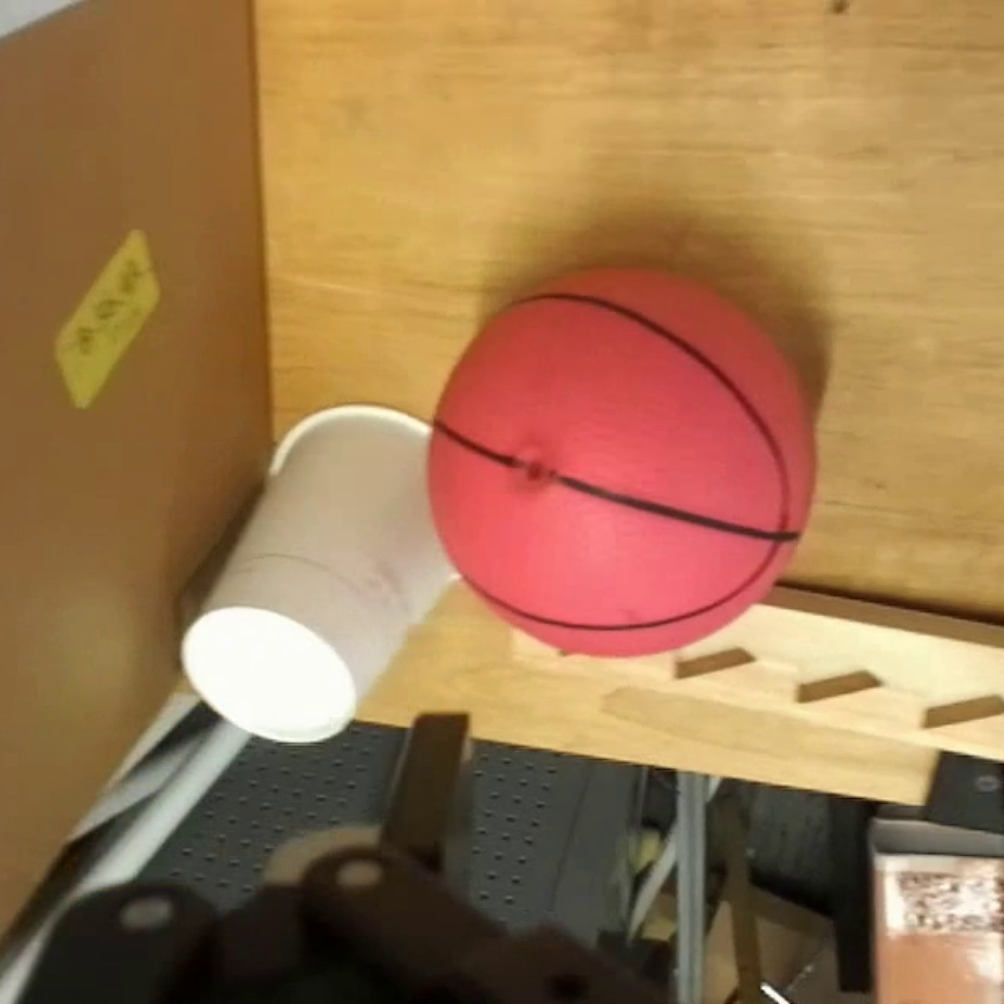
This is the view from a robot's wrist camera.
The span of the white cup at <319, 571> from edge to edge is seven centimetres.
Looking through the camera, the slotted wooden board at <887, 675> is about forty-five centimetres away.
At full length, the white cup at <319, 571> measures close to thirteen centimetres.
